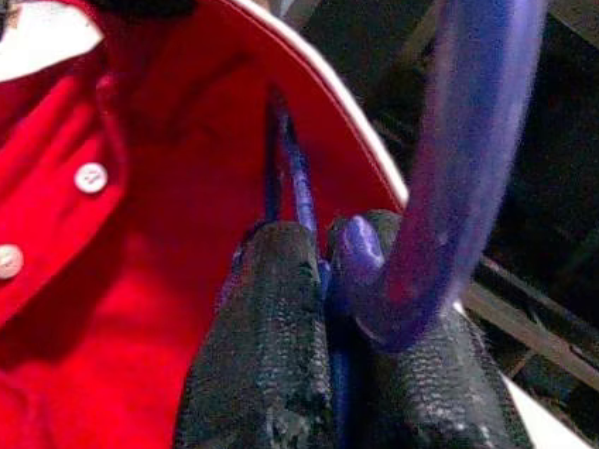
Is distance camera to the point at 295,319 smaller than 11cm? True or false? true
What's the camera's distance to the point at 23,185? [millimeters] Depth: 219mm.
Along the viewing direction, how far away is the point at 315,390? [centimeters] Estimated at 5.9cm.
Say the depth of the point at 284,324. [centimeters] The point at 284,324 sits about 6.3cm away.
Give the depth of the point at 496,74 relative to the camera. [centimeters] About 6.9cm from the camera.
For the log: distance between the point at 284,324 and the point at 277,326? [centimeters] Just about 0.1cm.
